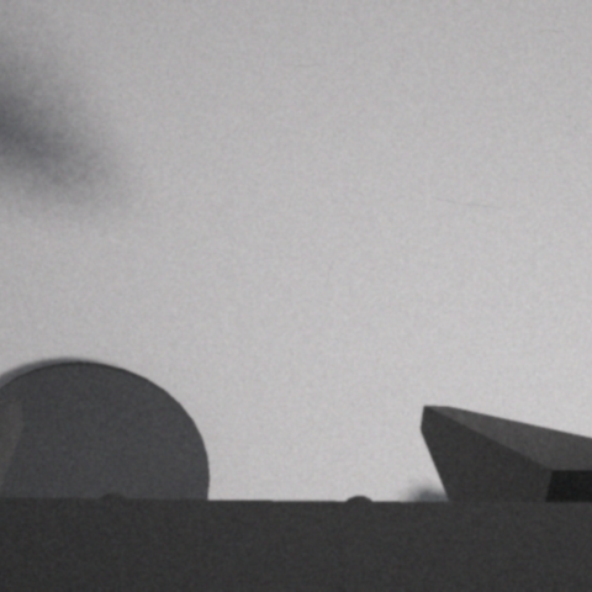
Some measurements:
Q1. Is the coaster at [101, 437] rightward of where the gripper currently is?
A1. no

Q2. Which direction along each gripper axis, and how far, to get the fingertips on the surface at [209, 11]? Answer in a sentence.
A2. 0.3 centimetres to the left, 9.9 centimetres up and 8.0 centimetres forward to get there.

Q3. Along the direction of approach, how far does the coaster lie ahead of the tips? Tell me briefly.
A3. 7.6 centimetres or so.

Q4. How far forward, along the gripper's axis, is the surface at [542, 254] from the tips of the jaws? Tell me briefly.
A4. Around 8.0 centimetres forward.

